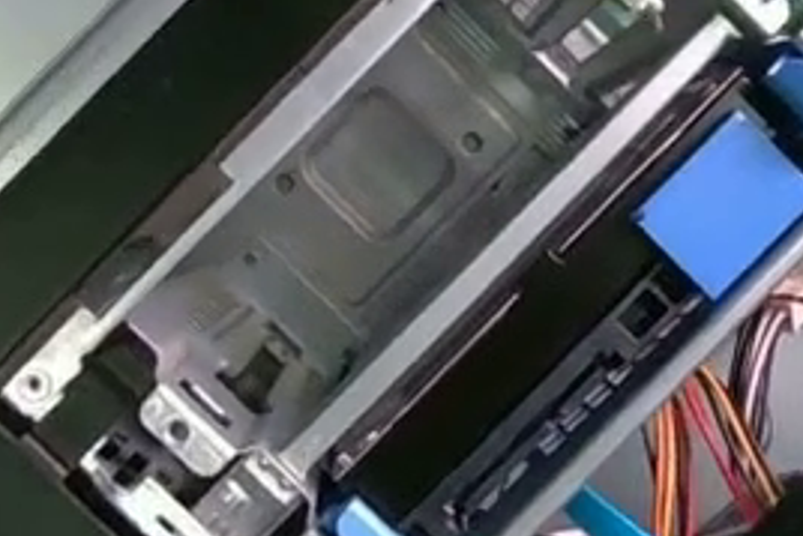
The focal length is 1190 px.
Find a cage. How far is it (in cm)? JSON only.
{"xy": [337, 178], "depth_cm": 35.6}
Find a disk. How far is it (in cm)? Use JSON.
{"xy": [558, 396], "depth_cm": 20.6}
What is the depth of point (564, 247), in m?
0.205
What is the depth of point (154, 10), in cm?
35.7
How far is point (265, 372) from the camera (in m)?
0.271
